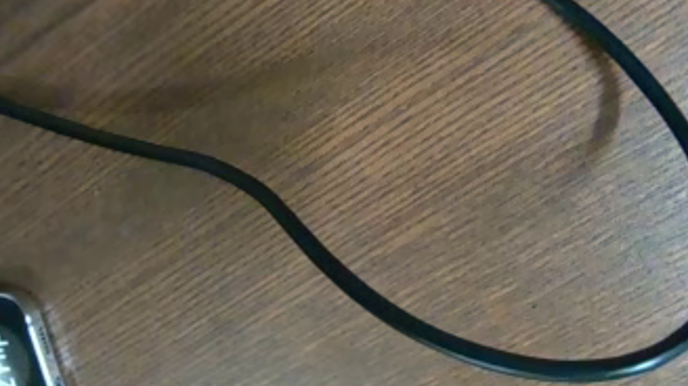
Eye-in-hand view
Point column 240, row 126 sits 203 mm from the camera.
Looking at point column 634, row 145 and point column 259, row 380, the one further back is point column 259, row 380.
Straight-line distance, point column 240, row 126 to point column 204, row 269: 46 mm.
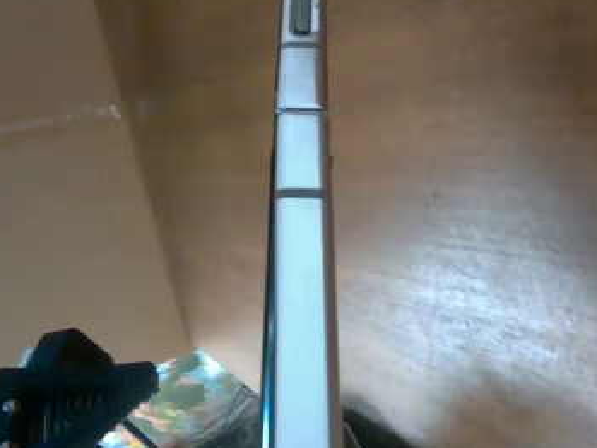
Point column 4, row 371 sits 249 mm from the camera.
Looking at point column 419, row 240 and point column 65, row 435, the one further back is point column 419, row 240.
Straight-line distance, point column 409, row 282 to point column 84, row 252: 635 mm.
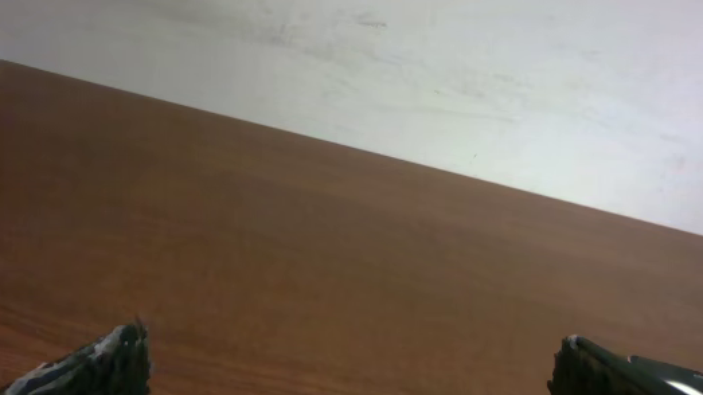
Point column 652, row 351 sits 382 mm from the camera.
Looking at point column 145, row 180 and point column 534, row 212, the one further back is point column 534, row 212.
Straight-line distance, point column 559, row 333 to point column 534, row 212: 229 mm.
